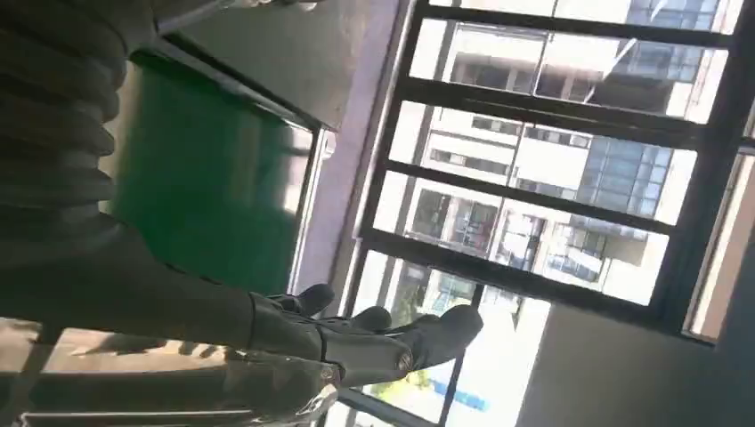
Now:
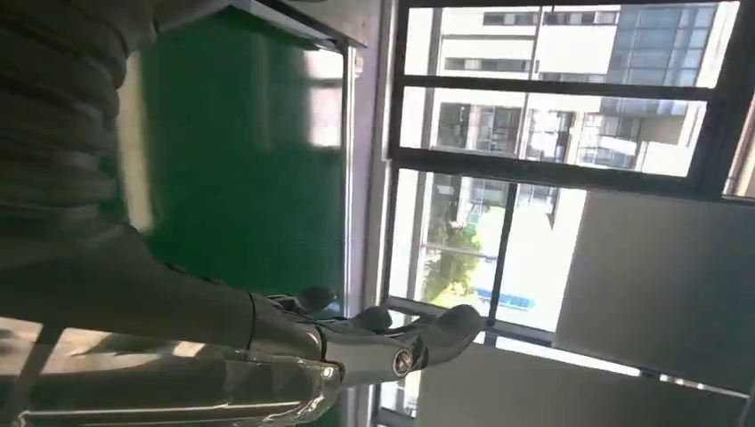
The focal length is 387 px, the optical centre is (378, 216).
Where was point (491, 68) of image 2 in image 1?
[473, 166]
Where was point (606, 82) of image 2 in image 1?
[576, 199]
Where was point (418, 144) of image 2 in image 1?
[392, 227]
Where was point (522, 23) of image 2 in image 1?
[506, 132]
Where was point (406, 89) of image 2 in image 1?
[388, 173]
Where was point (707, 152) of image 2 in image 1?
[668, 283]
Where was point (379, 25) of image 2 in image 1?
[371, 110]
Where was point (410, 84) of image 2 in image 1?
[393, 170]
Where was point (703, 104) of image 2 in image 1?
[664, 237]
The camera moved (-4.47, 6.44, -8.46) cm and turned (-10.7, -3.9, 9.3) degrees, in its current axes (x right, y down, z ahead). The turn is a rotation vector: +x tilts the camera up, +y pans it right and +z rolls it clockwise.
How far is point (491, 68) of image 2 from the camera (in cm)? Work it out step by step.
Match in image 1: (473, 166)
Lens distortion: small
Without the rotation = (473, 166) rotated by (10.7, 3.9, -9.3) degrees = (491, 70)
Disparity in y = 70 − 68 = 2 px, too small to triangulate
Estimated depth ≈ 266.7 cm
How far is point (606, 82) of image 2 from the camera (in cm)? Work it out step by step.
Match in image 1: (576, 199)
Lens distortion: small
Without the rotation = (576, 199) rotated by (10.7, 3.9, -9.3) degrees = (606, 86)
Disparity in y = 86 − 82 = 4 px, too small to triangulate
Estimated depth ≈ 242.0 cm
